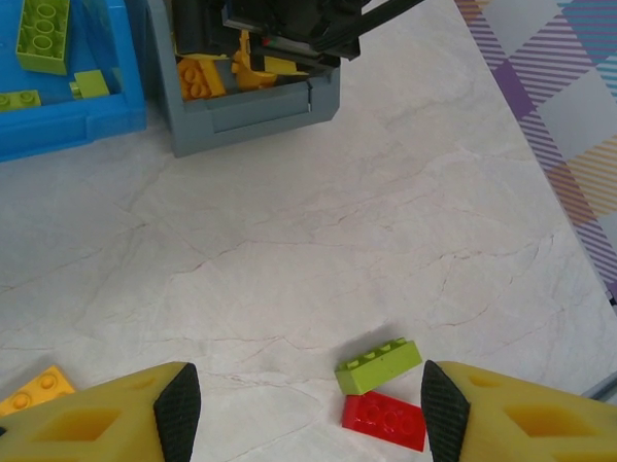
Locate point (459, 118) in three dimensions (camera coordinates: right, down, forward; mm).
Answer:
(185, -137, 491)

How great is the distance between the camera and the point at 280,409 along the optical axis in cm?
30.8

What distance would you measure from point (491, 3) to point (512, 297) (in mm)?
448

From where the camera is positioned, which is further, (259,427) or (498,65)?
(498,65)

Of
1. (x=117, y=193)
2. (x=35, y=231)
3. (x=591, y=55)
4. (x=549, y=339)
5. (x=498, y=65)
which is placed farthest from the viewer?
(x=498, y=65)

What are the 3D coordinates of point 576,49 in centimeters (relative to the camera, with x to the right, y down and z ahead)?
(34.5, -23.4, 51.7)

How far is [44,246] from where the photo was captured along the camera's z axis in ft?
0.95

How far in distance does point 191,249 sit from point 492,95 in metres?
0.44

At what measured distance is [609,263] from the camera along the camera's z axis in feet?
1.78

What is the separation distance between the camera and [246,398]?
0.30 metres

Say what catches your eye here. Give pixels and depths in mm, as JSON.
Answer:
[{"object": "lime brick", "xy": [378, 365], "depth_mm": 315}, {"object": "worktop", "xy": [344, 188], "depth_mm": 397}, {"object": "red brick", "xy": [385, 417], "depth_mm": 313}]

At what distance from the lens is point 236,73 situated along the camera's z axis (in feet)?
1.25

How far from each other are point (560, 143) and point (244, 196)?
1.531 ft

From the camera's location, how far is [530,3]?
1.803ft

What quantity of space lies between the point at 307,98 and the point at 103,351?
0.831ft

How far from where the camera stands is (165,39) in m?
0.26

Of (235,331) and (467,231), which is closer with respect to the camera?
(235,331)

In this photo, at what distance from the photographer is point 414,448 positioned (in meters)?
0.31
